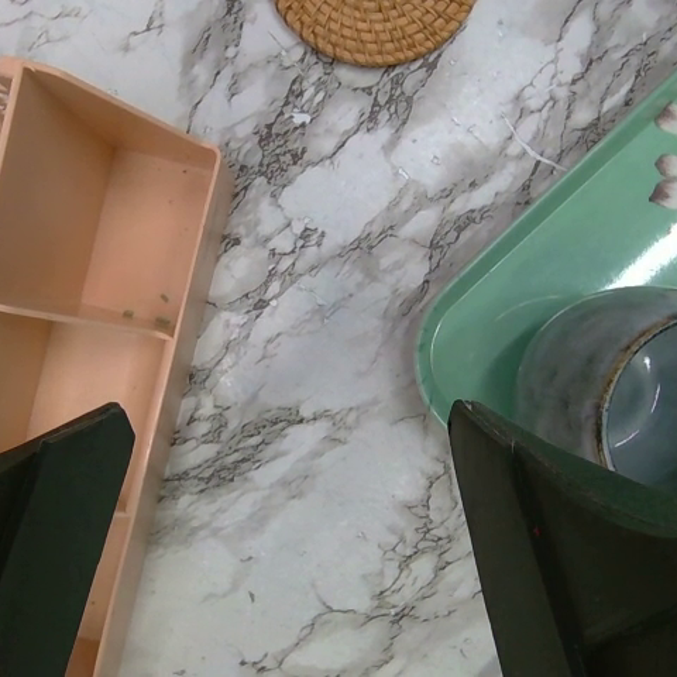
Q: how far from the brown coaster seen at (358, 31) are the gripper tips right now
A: I estimate 207 mm.
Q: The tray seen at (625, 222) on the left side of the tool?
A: no
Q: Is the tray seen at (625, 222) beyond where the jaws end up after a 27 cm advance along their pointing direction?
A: no
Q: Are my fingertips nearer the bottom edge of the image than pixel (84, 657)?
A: No.
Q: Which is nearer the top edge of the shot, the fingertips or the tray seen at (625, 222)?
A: The tray seen at (625, 222) is nearer the top of the shot than the fingertips.
